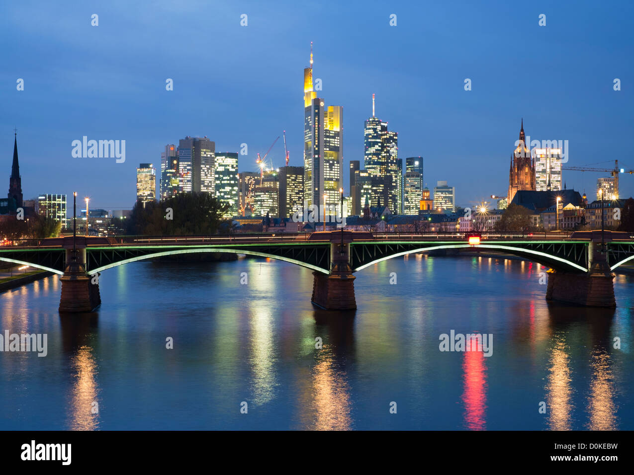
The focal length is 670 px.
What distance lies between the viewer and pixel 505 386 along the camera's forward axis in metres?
38.1

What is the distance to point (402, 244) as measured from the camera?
214ft

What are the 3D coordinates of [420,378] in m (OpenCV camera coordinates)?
(6.18, 8.42, 39.67)

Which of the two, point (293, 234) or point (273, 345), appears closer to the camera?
point (273, 345)

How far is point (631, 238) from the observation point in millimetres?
70264

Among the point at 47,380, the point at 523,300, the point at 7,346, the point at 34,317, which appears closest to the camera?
the point at 47,380

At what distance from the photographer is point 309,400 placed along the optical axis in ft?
114

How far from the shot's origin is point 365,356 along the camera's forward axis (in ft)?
148

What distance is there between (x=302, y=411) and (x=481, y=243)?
130 ft

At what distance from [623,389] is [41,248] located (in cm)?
4713

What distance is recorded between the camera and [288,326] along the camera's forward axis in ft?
185

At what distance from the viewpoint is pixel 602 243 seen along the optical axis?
67029 mm

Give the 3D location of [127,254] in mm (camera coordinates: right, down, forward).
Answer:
(-17625, 1551, 62122)

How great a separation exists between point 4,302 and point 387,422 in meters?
52.8

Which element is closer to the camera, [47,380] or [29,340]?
[47,380]

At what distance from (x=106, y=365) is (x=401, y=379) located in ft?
60.7

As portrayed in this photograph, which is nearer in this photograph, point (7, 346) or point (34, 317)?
point (7, 346)

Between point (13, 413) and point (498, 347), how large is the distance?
3240cm

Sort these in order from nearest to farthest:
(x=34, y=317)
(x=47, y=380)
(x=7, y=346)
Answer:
(x=47, y=380), (x=7, y=346), (x=34, y=317)

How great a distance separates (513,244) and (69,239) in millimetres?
43518

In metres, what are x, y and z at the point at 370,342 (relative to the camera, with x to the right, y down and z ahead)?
(4.01, 7.82, 49.80)

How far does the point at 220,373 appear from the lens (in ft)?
133

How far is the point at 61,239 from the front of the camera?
197 ft
